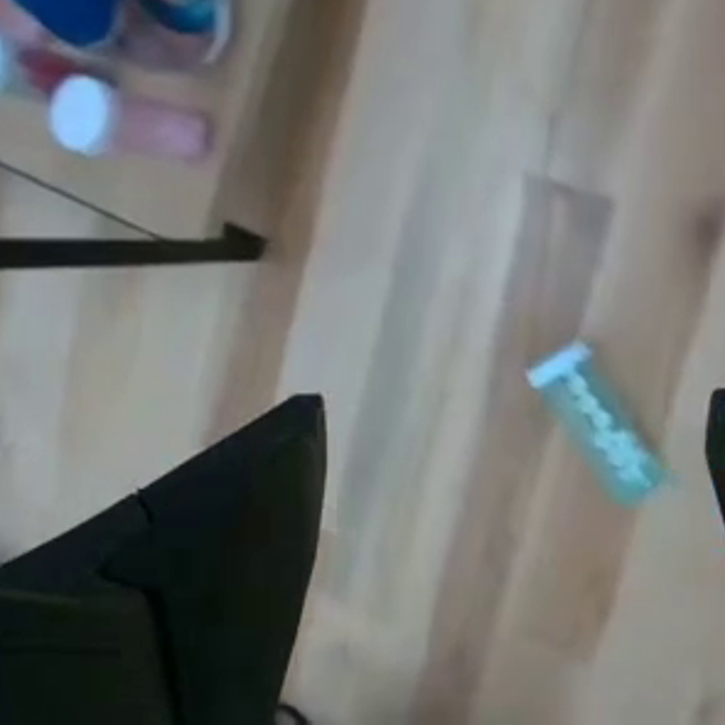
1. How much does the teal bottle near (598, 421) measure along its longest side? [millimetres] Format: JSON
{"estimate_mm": 70}
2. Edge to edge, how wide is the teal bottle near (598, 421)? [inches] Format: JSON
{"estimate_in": 1.0}
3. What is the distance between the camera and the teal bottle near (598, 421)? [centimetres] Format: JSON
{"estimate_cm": 31.5}
